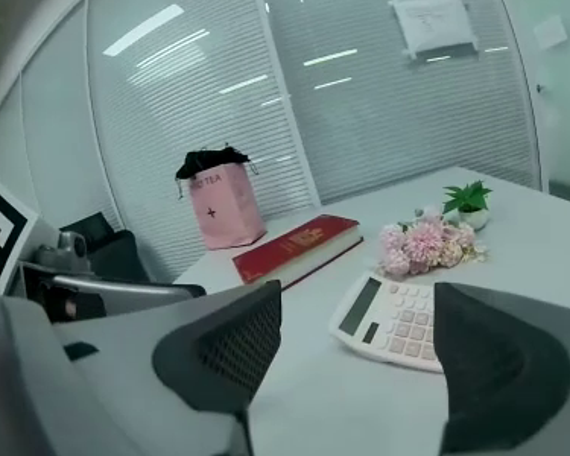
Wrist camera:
<question>Need depth of pixel (399, 78) from the camera. (Unit: centimeters) Just the number.</question>
<answer>72.1</answer>
<question>Is pixel (177, 104) more in the foreground than pixel (240, 169)?</question>
<answer>no</answer>
<question>how far pixel (307, 126) from pixel (399, 78)
(Unit: centimeters) Just the number.</question>
<answer>44.2</answer>
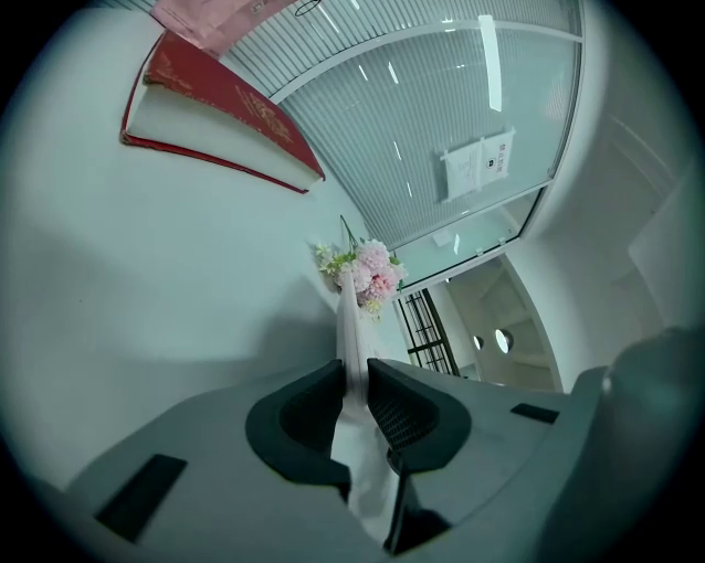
<question>Need depth of pixel (483, 261) from the camera. (Unit: centimeters) Just the number.</question>
<answer>189.9</answer>
<question>Is pixel (225, 204) more in the foreground than pixel (332, 297)?</question>
<answer>yes</answer>
<question>how far pixel (421, 199) from pixel (295, 288)
(Unit: centimeters) Just the number.</question>
<answer>101.2</answer>
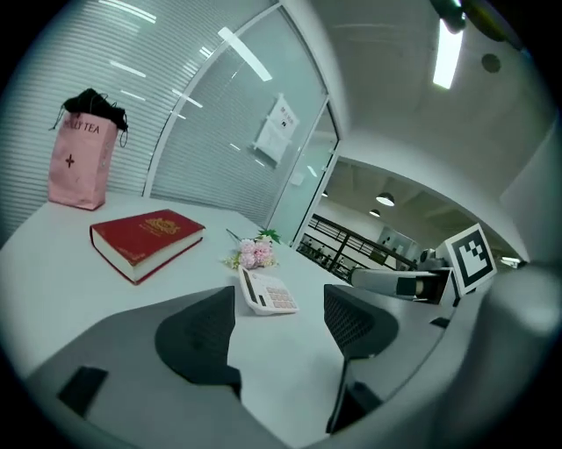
<question>Need depth of pixel (249, 343) from the camera. (Unit: centimeters) Just the number.</question>
<answer>18.0</answer>
<question>Is pixel (289, 160) more in the foreground than pixel (304, 194)?</question>
<answer>yes</answer>
<question>how far pixel (362, 153) from pixel (207, 110)
(Unit: centimeters) Just the number.</question>
<answer>250.4</answer>
